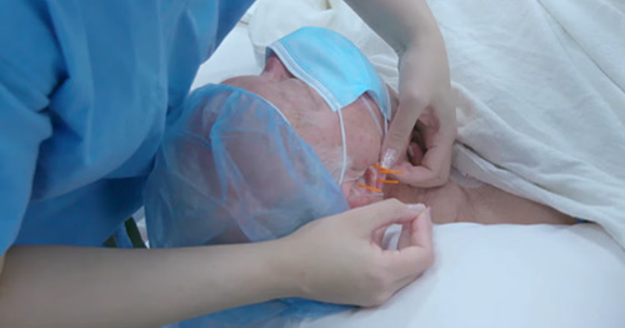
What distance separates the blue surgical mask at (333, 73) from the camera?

67.7 centimeters

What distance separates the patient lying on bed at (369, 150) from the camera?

66.4 centimeters

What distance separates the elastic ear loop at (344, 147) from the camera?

64.0 centimeters

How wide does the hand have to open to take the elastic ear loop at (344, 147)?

0.4 centimeters

